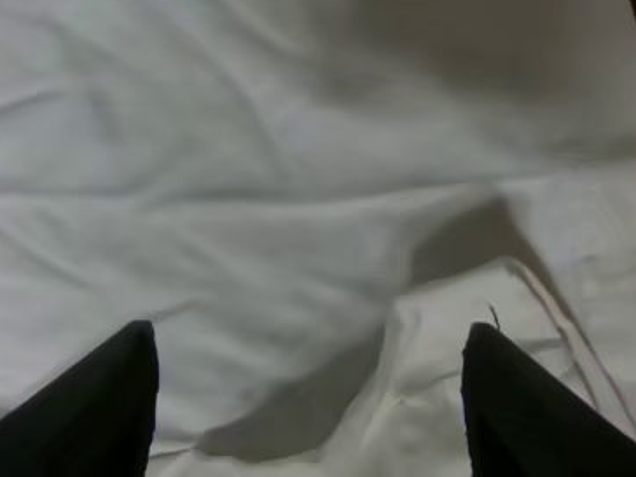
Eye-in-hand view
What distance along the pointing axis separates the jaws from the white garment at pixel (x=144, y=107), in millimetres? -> Approx. 89mm.
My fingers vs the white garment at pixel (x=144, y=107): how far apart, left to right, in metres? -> Estimate: 0.051m left.
